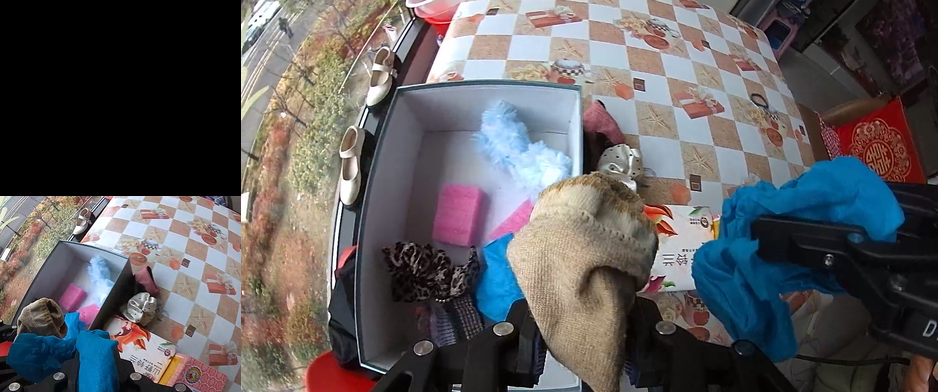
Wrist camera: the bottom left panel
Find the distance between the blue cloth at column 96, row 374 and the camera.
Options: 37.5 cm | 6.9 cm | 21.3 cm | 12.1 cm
6.9 cm
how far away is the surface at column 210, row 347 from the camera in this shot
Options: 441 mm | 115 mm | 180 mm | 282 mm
282 mm
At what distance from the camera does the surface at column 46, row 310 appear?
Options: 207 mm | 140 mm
140 mm
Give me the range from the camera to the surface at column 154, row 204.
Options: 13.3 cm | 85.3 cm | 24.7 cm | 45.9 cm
45.9 cm
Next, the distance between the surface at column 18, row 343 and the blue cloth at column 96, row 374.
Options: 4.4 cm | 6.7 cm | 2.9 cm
6.7 cm
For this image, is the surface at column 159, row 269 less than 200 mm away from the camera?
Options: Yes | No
No
